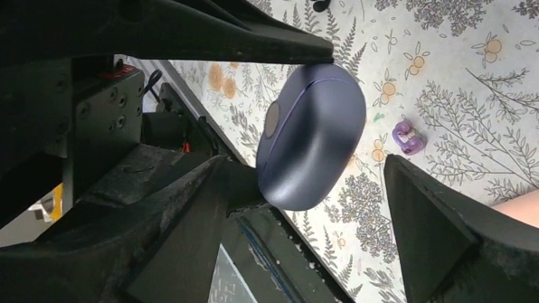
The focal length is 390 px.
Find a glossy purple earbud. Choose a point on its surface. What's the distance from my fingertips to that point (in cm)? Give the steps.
Where the fingertips would meet: at (307, 162), depth ≈ 14.9 cm
Glossy purple earbud: at (411, 146), depth ≈ 31.5 cm
Ahead = object depth − fingertip depth = 31.5 − 14.9 = 16.6 cm
Right of the fingertips ≈ 8.3 cm
Down from the fingertips ≈ 0.8 cm
Total distance = √(ahead² + right² + down²) = √(16.6² + 8.3² + 0.8²) = 18.6 cm
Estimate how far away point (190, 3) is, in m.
0.139
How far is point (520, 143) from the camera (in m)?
0.267
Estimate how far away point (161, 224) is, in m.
0.084
